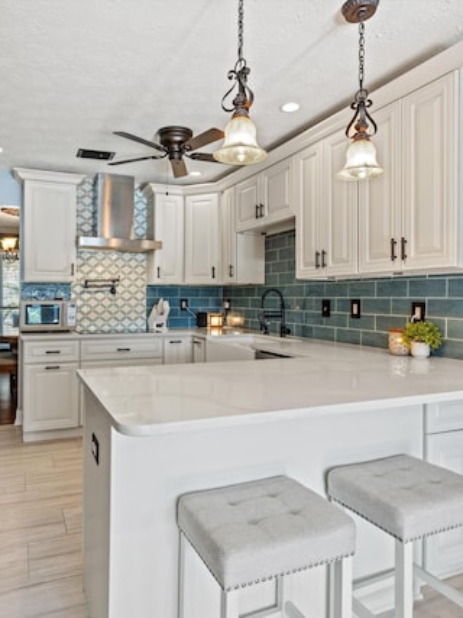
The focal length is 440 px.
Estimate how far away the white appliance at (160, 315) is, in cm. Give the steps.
Edge pixels: (161, 298), (156, 332)
Physical span ≈ 36.5 cm
Span in pixels = √((161 − 156)² + (332 − 298)²) = 34 px
Distance from the camera = focal length × physical span ÷ span in pixels = 440 × 36.5 ÷ 34 = 472.4 cm
